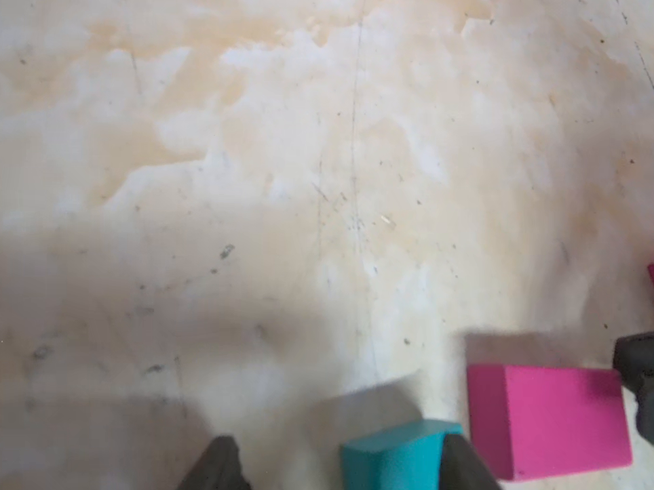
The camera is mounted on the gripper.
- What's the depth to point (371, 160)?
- 0.142 metres
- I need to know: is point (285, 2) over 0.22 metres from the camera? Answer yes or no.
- No
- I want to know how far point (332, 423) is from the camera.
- 0.119 metres
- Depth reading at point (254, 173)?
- 0.121 metres
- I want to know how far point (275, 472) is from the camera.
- 0.109 metres
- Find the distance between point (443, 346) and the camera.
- 0.143 metres
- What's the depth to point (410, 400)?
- 0.133 metres
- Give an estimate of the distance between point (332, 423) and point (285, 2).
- 0.114 metres
